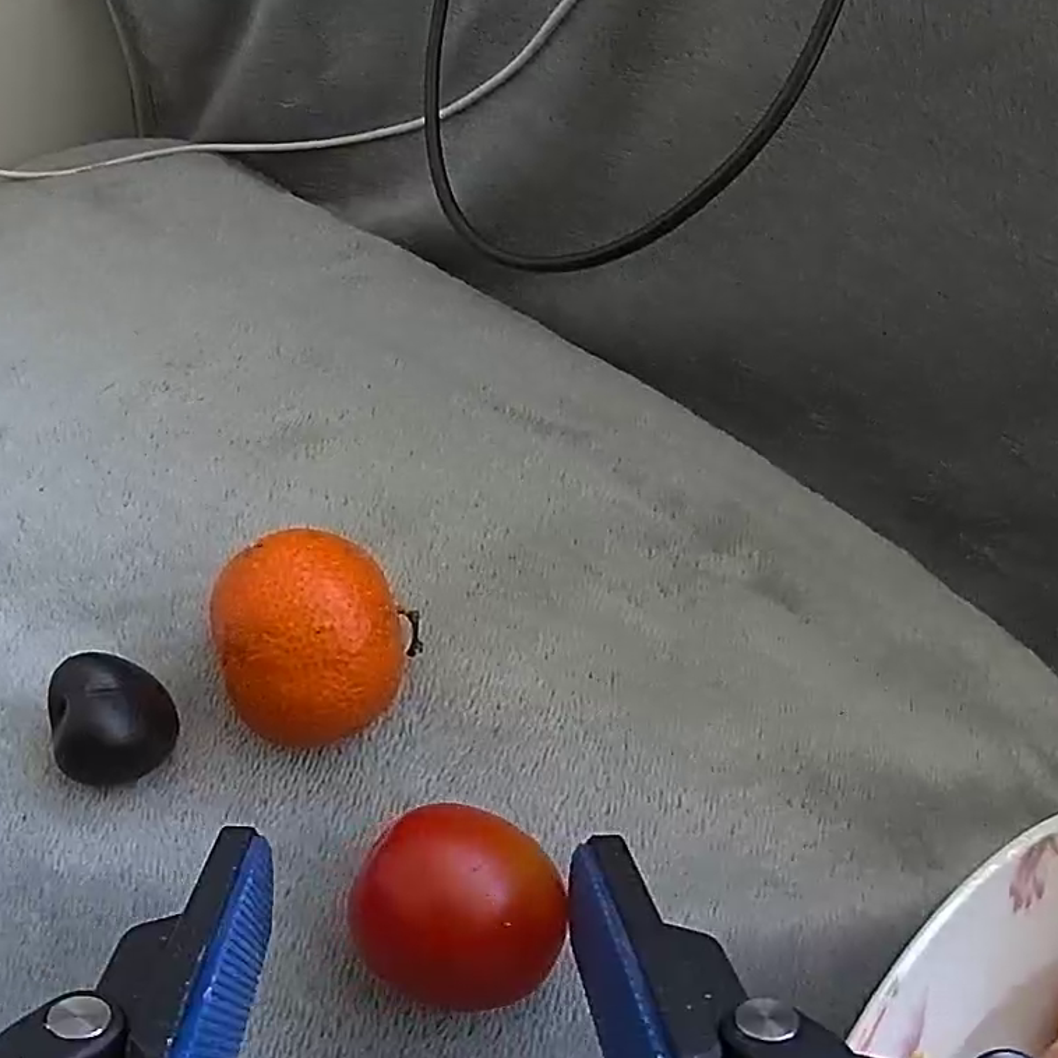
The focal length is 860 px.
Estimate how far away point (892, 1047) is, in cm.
10.0
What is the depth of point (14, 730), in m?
0.151
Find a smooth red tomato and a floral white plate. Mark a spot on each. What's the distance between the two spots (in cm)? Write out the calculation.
Smooth red tomato: at (457, 912), depth: about 11.1 cm
Floral white plate: at (1000, 955), depth: about 11.1 cm
Offset across the image: about 9.3 cm
Depth offset = 11.1 - 11.1 = 0.0 cm
Straight-line distance = sqrt(offset across the image^2 + depth offset^2) = sqrt(9.3^2 + 0.0^2) = 9.3 cm
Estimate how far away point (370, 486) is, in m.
0.186
